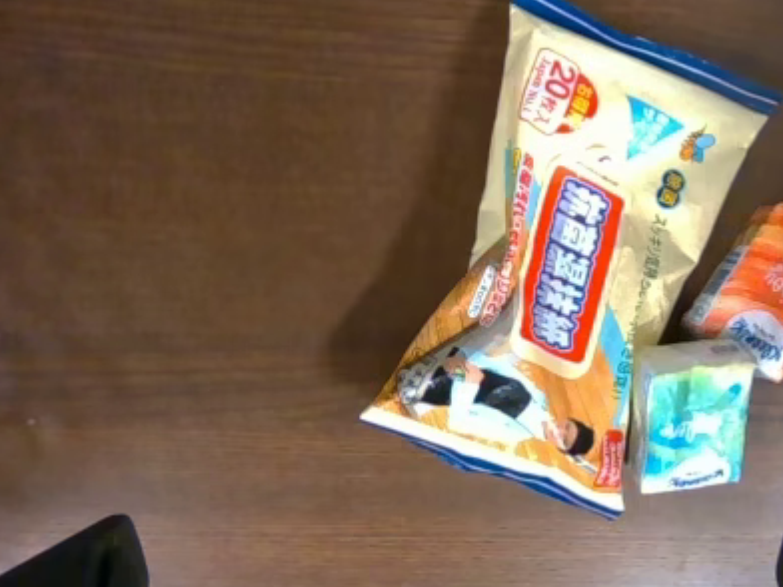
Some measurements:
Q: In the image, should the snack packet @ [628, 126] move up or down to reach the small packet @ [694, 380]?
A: down
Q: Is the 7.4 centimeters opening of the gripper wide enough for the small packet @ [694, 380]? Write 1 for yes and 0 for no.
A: 1
